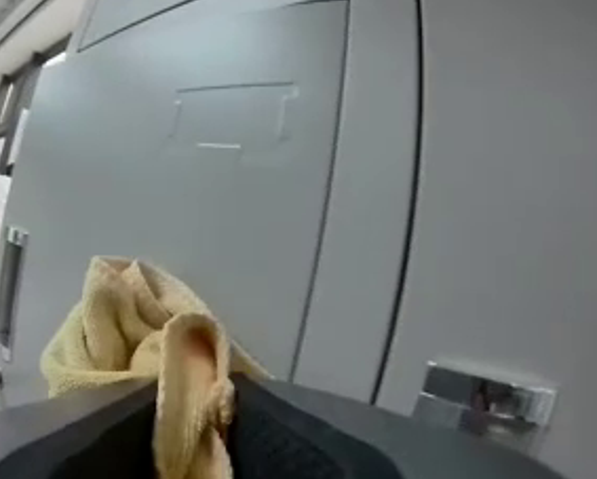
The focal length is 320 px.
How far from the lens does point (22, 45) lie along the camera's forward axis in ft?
5.924

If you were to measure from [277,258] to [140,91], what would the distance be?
14.2 cm

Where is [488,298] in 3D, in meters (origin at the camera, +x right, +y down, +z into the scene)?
(0.061, 0.019, 0.100)

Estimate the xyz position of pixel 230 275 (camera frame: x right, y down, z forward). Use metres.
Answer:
(-0.028, 0.015, 0.132)

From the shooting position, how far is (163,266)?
0.474ft

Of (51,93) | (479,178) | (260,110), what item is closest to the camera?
(479,178)

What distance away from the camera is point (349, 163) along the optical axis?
12.2 cm

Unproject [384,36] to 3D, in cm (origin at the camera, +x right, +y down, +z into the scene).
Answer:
(4.0, -8.2, 12.2)

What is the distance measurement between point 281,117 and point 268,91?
1.6 cm

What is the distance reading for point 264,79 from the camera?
0.139 meters

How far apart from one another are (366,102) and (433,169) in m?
0.037

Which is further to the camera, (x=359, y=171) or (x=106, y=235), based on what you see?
(x=106, y=235)

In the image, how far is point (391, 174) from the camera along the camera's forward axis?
116 millimetres

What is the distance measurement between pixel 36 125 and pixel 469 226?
1.019 feet

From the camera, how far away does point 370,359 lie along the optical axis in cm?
11.1

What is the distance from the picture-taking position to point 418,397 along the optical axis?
0.103 meters

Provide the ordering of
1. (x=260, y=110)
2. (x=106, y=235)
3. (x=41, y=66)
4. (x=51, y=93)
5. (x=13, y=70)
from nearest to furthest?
(x=260, y=110), (x=106, y=235), (x=51, y=93), (x=41, y=66), (x=13, y=70)

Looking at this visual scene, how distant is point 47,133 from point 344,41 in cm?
23.6

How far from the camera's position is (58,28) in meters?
1.657

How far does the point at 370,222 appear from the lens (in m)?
0.117

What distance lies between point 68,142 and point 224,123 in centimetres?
14.2

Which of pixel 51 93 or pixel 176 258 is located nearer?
pixel 176 258

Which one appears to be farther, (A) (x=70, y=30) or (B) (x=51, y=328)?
(A) (x=70, y=30)
